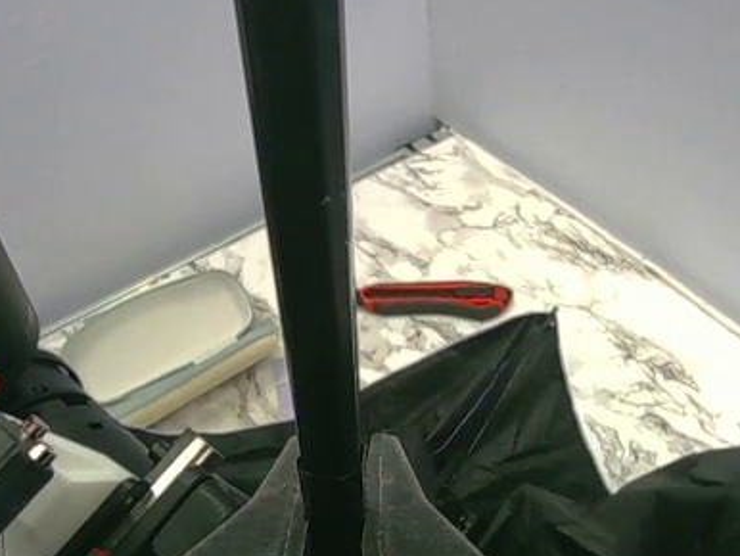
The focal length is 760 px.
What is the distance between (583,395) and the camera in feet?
2.11

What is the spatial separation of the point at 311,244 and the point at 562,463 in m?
0.55

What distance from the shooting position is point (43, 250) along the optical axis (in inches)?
30.60

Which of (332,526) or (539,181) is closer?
(332,526)

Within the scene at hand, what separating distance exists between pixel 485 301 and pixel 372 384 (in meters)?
0.14

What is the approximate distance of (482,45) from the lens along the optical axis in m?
0.84

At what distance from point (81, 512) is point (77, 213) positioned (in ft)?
2.17

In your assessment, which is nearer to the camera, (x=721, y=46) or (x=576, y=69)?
(x=721, y=46)

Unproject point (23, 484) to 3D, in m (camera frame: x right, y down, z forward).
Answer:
(-0.063, 0.038, 0.135)

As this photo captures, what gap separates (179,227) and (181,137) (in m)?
0.11

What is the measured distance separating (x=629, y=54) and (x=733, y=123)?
0.11m

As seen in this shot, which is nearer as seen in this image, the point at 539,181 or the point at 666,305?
the point at 666,305

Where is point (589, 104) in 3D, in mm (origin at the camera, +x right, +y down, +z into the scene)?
(210, -165, 734)

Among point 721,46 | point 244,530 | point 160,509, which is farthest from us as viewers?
point 721,46

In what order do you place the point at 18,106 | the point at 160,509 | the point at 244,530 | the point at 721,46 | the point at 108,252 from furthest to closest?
the point at 108,252 > the point at 18,106 > the point at 721,46 > the point at 160,509 > the point at 244,530

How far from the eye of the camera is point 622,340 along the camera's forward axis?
2.236ft

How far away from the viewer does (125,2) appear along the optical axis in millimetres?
697

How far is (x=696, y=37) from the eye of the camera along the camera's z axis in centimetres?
59.6

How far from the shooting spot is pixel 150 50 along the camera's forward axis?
28.88 inches

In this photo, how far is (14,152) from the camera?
709mm

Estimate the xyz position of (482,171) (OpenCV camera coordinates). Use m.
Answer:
(0.129, -0.121, 0.880)

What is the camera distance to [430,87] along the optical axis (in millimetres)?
960

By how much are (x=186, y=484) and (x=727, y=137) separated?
0.56m
